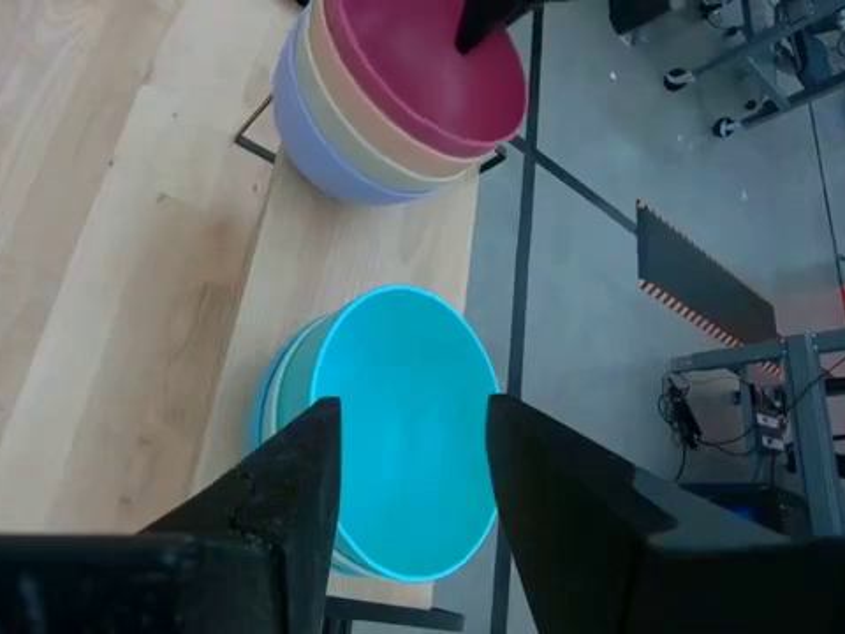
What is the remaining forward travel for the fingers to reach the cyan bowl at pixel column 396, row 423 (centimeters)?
24.5

